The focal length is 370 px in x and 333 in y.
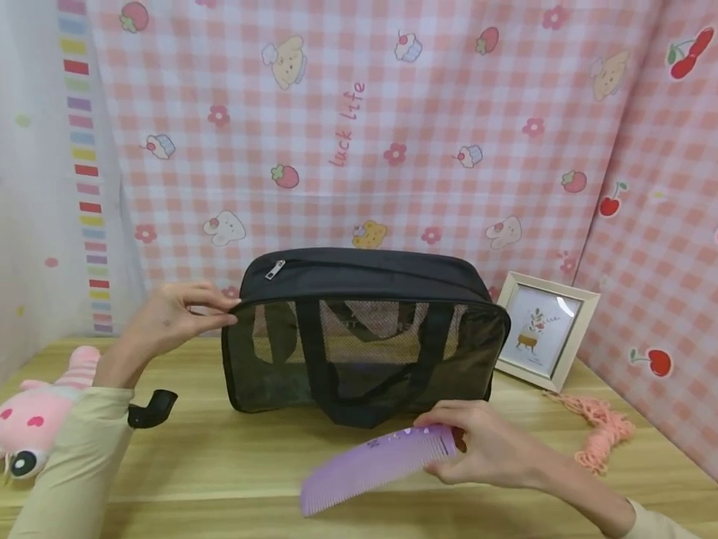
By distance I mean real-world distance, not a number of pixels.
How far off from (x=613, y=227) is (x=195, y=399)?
768 millimetres

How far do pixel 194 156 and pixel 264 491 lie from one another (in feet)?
1.77

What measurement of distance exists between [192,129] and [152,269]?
28.3 cm

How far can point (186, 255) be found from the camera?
0.66 meters

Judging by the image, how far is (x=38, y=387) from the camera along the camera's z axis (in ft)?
1.61

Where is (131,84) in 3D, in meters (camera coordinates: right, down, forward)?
(-0.331, -0.300, 0.526)

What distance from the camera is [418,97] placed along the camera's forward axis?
0.58 metres

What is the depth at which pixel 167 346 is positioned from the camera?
379 millimetres

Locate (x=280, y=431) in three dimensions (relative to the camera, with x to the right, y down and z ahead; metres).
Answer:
(-0.115, 0.263, 0.540)

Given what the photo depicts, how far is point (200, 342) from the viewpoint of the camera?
0.72 metres

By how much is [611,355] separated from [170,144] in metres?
0.83

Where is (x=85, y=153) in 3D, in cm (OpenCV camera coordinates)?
(-43.4, -20.5, 57.1)

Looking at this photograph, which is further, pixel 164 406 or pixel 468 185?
pixel 468 185

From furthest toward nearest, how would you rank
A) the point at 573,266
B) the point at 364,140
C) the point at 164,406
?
the point at 573,266 → the point at 364,140 → the point at 164,406

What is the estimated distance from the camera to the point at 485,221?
69.4cm

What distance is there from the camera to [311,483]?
1.415 ft

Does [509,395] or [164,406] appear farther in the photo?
[509,395]

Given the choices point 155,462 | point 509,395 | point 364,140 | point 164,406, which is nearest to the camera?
point 164,406

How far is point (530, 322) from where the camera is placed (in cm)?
67.2

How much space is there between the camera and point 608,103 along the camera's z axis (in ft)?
2.06

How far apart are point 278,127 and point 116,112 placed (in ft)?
0.79

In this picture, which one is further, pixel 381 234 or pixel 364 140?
pixel 381 234

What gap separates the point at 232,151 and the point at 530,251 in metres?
0.58
